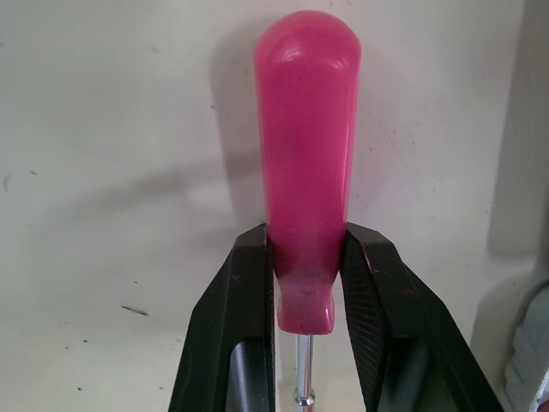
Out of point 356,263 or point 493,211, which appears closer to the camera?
point 356,263

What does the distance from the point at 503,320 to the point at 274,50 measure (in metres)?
0.129

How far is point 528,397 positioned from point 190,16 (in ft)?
0.580

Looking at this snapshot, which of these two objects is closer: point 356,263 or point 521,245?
point 356,263

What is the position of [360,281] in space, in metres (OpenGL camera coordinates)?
(0.020, -0.017, -0.078)

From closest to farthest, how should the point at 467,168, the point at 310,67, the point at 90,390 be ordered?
the point at 310,67
the point at 467,168
the point at 90,390

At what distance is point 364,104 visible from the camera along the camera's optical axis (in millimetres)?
87

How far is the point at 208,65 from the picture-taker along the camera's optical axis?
0.081m

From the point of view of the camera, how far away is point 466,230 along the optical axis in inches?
4.18

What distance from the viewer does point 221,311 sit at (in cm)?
6.4

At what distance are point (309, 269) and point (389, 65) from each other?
56mm

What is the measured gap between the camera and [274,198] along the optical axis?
0.081 m

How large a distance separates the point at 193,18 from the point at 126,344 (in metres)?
0.111

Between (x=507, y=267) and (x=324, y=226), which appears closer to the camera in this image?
(x=324, y=226)

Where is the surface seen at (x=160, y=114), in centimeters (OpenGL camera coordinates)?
(-2.9, 2.4, -8.6)

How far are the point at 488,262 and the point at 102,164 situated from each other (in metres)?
0.124

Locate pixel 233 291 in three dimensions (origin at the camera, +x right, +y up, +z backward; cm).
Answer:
(-0.8, -1.7, -6.7)

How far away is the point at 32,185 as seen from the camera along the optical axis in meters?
0.093

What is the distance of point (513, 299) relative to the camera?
12.1cm

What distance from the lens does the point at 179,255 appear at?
107mm

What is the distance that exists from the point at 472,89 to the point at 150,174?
0.088 meters

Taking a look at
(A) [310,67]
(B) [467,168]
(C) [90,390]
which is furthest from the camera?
(C) [90,390]

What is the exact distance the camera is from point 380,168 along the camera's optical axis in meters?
0.095
